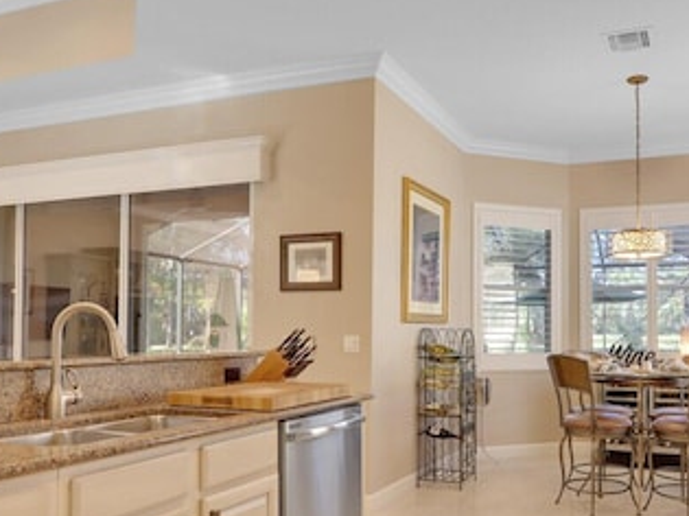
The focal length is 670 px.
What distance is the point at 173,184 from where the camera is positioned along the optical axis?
506cm

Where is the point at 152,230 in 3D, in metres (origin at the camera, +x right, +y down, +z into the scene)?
(-1.42, -0.19, 5.28)

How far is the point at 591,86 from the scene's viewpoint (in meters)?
4.79

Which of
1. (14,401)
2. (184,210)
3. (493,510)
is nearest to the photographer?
(14,401)

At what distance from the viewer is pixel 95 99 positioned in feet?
18.0

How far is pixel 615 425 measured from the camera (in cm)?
417

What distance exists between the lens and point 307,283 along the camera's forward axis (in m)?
4.57

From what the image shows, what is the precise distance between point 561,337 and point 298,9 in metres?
3.83

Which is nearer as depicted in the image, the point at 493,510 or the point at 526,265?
the point at 493,510

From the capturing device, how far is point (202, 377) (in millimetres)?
3043

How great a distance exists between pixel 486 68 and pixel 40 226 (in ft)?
12.4

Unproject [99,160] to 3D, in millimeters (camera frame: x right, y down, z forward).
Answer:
(-1826, -719, 5412)

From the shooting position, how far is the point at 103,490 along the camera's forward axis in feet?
5.81

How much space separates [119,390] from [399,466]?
2.58 meters

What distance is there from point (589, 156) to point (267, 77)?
3216 millimetres

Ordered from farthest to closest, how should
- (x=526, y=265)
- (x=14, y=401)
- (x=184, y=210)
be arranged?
(x=526, y=265) > (x=184, y=210) > (x=14, y=401)

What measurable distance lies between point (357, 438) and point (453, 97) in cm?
311

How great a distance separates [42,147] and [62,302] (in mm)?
1271

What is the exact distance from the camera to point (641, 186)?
6.05 m

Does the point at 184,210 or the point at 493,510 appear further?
the point at 184,210

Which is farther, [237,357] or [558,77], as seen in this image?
[558,77]

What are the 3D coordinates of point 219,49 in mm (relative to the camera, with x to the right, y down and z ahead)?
(-767, -1318, 4512)

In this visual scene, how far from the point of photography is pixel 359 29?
4.14m
